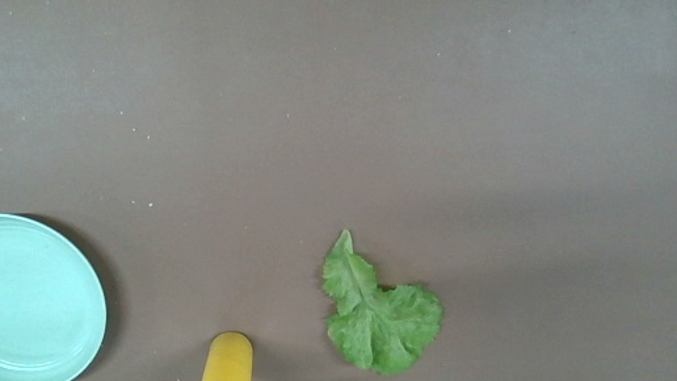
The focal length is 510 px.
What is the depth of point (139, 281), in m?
0.55
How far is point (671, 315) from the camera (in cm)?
57.4
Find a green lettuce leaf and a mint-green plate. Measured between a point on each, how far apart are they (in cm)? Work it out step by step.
Green lettuce leaf: at (383, 329), depth ≈ 55.6 cm
Mint-green plate: at (7, 298), depth ≈ 54.3 cm
Gap in the image plane ≈ 40.9 cm
Depth gap = 55.6 - 54.3 = 1.3 cm
Total distance = sqrt(gap in the image plane^2 + depth gap^2) = sqrt(40.9^2 + 1.3^2) = 40.9 cm
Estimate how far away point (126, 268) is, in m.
0.54
